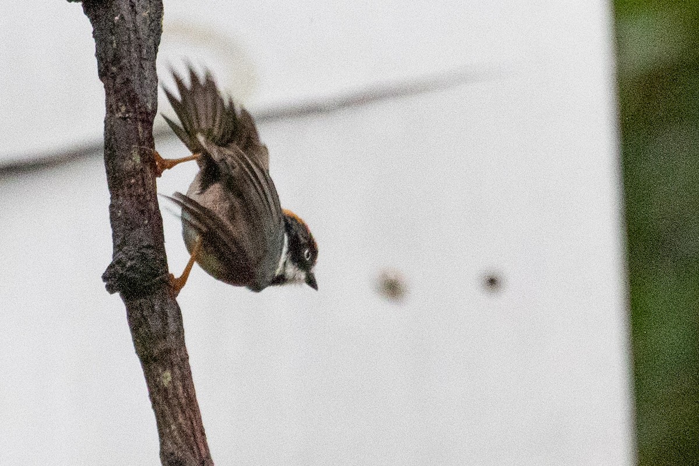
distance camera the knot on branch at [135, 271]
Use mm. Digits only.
374
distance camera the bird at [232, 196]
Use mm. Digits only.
440
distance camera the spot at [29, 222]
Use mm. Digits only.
445
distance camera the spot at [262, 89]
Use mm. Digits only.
509
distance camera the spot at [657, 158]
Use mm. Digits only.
608
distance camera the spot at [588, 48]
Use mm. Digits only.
558
